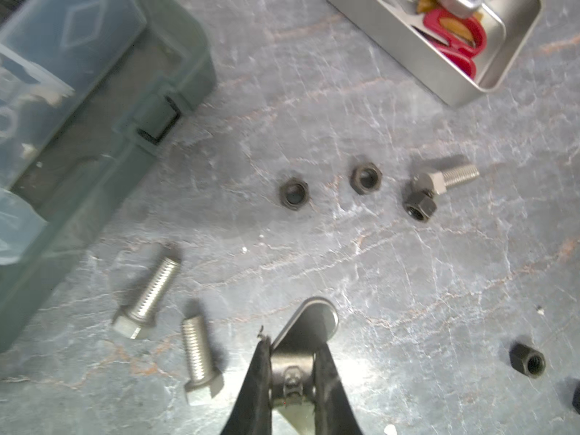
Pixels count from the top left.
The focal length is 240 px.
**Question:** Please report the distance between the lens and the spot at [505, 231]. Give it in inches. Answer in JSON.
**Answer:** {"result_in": 8}

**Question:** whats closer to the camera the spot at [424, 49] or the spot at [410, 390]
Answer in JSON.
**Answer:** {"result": "spot at [424, 49]"}

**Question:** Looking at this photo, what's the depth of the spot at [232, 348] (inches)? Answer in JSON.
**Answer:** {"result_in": 7}

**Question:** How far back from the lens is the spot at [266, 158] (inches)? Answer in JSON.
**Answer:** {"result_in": 7}

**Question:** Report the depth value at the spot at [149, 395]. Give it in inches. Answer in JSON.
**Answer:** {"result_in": 7}

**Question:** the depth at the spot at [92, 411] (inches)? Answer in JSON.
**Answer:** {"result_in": 7}

